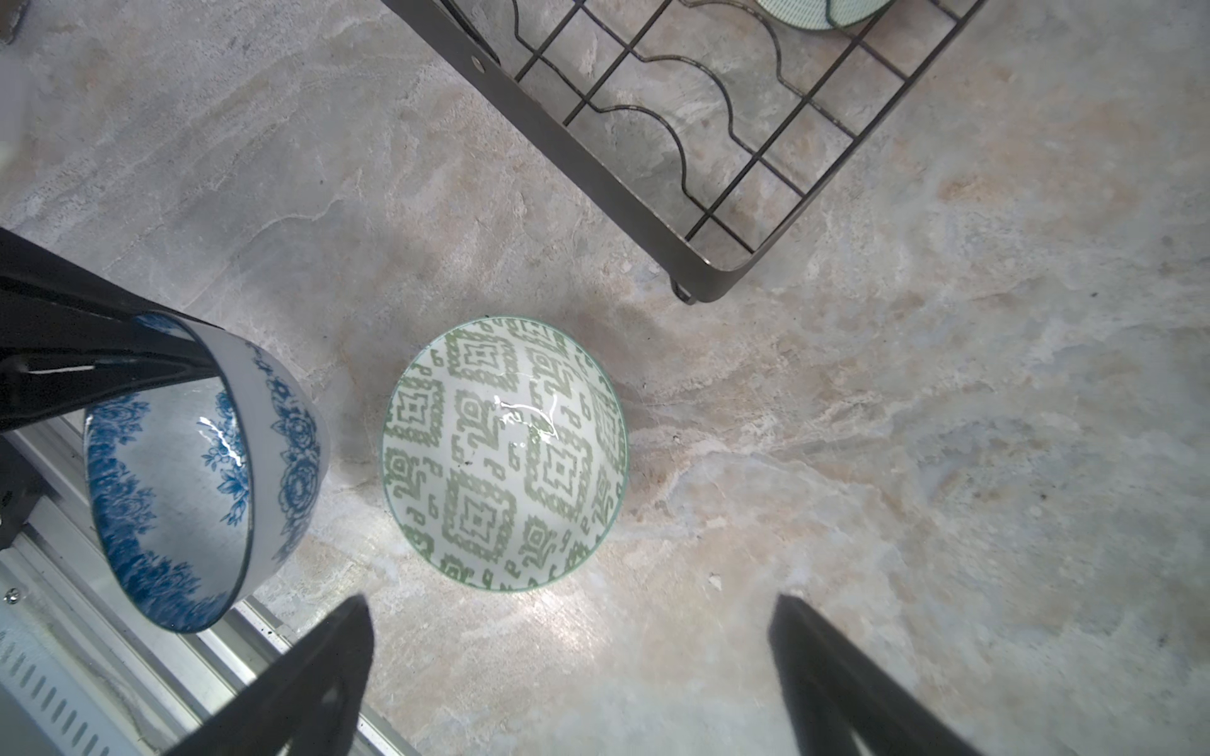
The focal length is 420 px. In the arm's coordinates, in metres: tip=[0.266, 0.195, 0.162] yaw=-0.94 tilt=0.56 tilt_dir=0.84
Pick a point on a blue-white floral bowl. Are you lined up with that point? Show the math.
Blue-white floral bowl: pixel (208, 455)
Spot straight below the gripper: (597, 516)
Offset right in the image: about -0.191 m
Offset up in the image: about 0.025 m
Image right, in the arm's axes = (cos(yaw), sin(yaw)) = (cos(-0.94), sin(-0.94)) = (0.590, -0.808)
Image up, in the arm's axes = (-sin(yaw), cos(yaw)) = (0.808, 0.590)
Move = offset right * image right + offset up * image up = -0.191 * (0.590, -0.808) + 0.025 * (0.808, 0.590) = (-0.092, 0.169) m
New position = tip + move = (0.266, 0.195) + (-0.092, 0.169) = (0.174, 0.364) m
Length of the move = sqrt((-0.092)^2 + 0.169^2) = 0.192 m
Lined up (within 0.02 m)? 0.192 >= 0.02, so no
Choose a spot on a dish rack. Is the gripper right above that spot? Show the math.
Dish rack: pixel (766, 111)
Spot straight below the gripper: (597, 516)
Offset right in the image: about 0.095 m
Offset up in the image: about 0.203 m
Image right, in the arm's axes = (cos(yaw), sin(yaw)) = (cos(-0.94), sin(-0.94)) = (0.590, -0.808)
Image up, in the arm's axes = (-sin(yaw), cos(yaw)) = (0.808, 0.590)
Move = offset right * image right + offset up * image up = 0.095 * (0.590, -0.808) + 0.203 * (0.808, 0.590) = (0.220, 0.043) m
New position = tip + move = (0.266, 0.195) + (0.220, 0.043) = (0.486, 0.238) m
Length of the move = sqrt(0.220^2 + 0.043^2) = 0.224 m
Lined up (within 0.02 m)? 0.224 >= 0.02, so no
